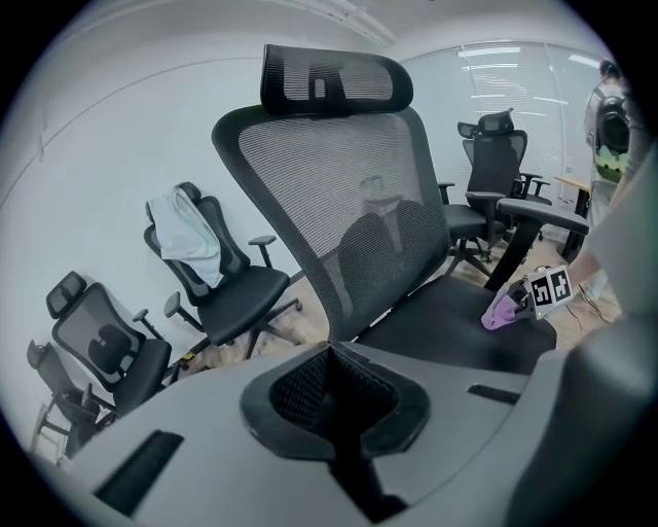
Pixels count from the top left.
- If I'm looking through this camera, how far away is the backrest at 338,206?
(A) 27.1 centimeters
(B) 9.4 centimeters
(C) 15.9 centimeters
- (A)
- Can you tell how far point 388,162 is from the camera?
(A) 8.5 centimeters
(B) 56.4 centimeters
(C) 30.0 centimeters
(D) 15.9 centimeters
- (C)
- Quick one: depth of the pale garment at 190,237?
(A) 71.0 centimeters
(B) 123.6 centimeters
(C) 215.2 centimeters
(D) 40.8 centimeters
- (A)
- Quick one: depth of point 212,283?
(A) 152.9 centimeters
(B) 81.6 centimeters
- (B)
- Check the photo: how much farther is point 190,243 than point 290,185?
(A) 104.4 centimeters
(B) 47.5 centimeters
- (B)
